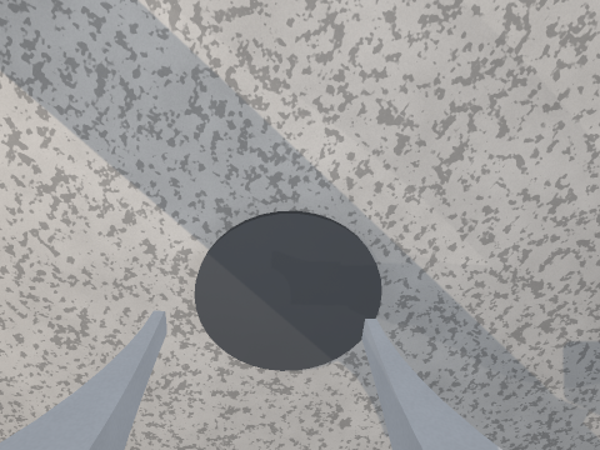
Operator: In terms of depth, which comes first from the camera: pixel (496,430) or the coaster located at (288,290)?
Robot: the coaster located at (288,290)
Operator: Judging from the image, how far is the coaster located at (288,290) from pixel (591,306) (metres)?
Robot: 0.180 metres
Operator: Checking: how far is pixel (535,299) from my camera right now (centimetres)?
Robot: 22.3 centimetres
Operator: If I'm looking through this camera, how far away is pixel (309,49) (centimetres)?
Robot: 16.0 centimetres
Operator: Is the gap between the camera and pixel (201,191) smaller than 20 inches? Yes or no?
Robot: yes
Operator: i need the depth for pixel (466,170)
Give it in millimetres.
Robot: 188 millimetres
